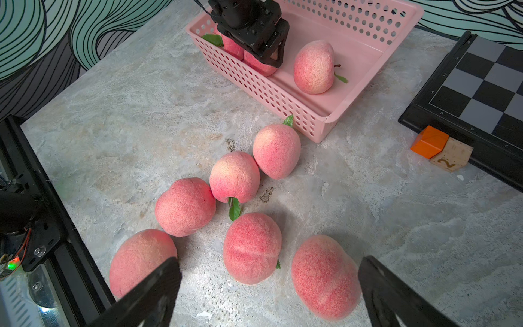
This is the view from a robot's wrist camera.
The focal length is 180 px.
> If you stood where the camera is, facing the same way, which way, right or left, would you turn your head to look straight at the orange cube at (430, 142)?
right
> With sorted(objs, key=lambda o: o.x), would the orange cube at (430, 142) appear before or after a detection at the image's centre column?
after
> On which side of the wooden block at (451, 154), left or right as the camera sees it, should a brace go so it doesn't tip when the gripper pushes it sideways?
right
